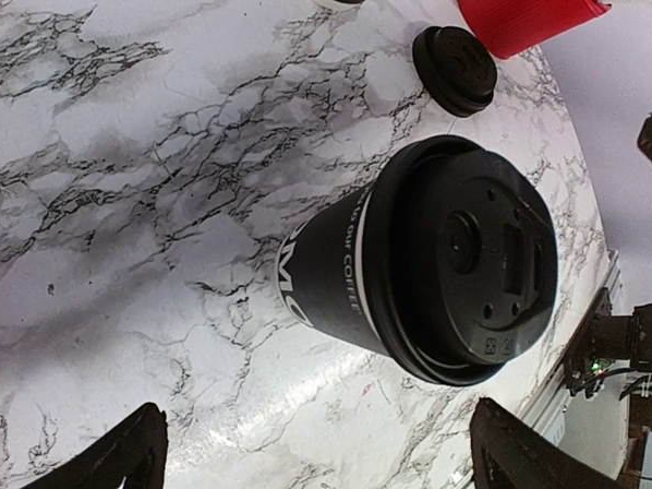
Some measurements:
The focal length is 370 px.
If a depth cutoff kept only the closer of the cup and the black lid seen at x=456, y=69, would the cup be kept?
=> yes
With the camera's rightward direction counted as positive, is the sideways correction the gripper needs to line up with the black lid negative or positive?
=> positive
